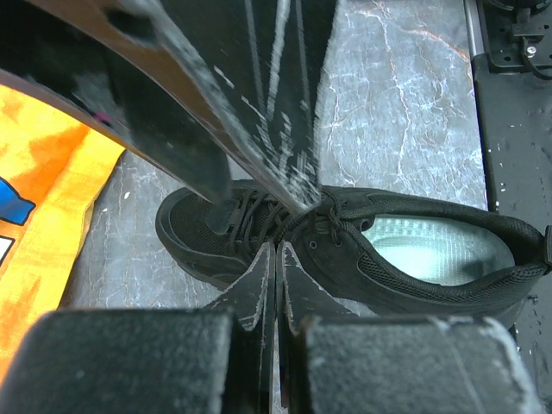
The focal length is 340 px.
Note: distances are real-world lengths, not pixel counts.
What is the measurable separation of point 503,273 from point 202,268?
0.648 ft

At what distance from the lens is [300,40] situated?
3.79 inches

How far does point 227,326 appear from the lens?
0.04 meters

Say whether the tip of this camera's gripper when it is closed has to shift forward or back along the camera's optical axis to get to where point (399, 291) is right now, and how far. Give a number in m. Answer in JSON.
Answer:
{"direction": "forward", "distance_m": 0.045}

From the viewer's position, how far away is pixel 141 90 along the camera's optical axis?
0.11 m

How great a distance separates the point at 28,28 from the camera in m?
0.09

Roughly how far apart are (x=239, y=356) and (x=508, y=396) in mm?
29

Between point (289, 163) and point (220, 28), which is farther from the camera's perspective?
point (289, 163)

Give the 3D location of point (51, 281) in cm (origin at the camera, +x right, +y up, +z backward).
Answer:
(-20.1, -6.4, -29.3)

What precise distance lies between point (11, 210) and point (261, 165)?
0.32 meters

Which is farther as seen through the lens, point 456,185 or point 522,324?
point 456,185

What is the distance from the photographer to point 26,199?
1.025 feet

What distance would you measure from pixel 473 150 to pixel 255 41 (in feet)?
0.97

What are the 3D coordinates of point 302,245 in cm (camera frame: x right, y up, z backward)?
(1.3, -2.2, -20.4)

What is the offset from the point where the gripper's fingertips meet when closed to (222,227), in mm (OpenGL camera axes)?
(-40, 5, -91)

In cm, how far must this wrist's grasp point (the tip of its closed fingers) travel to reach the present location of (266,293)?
5.8

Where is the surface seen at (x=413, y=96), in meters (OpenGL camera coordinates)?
(0.137, 0.116, -0.347)

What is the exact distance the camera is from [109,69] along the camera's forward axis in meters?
0.11

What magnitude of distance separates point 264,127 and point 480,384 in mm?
75

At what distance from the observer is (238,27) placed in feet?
0.25

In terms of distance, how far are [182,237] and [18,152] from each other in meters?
0.18

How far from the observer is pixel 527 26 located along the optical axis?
336mm

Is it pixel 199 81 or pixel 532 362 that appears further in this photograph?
pixel 532 362

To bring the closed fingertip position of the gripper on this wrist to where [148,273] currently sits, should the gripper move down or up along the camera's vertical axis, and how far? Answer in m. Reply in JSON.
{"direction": "down", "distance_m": 0.044}

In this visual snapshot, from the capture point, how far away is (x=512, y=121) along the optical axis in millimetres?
316

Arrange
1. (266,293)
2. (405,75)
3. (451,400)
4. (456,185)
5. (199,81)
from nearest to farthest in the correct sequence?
(451,400), (199,81), (266,293), (456,185), (405,75)

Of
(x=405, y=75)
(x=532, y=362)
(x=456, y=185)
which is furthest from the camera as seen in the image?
(x=405, y=75)
